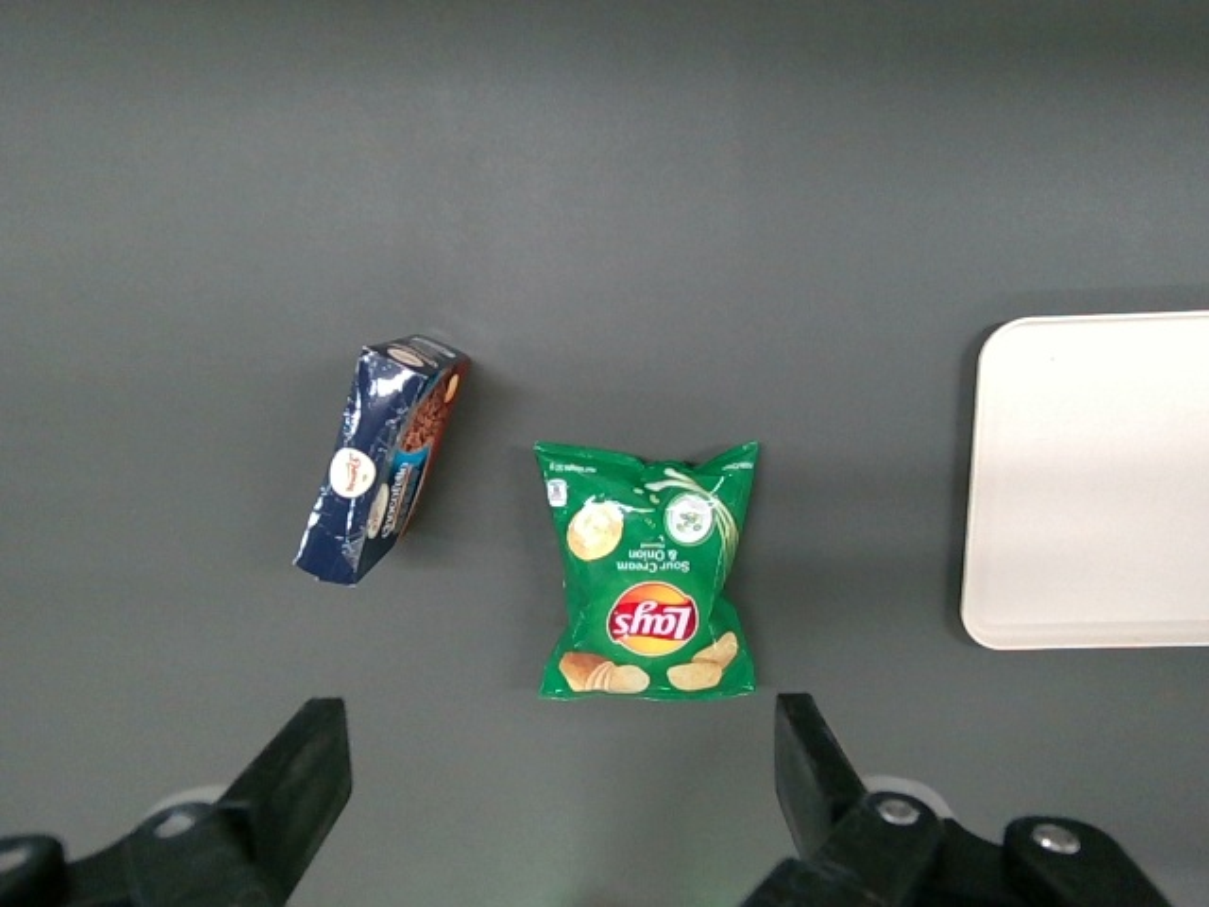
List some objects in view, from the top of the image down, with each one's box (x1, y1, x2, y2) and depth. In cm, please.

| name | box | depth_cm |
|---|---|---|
| white rectangular tray | [962, 312, 1209, 648] | 56.6 |
| dark blue snack box | [295, 334, 470, 586] | 44.9 |
| green chip bag | [535, 442, 758, 699] | 51.3 |

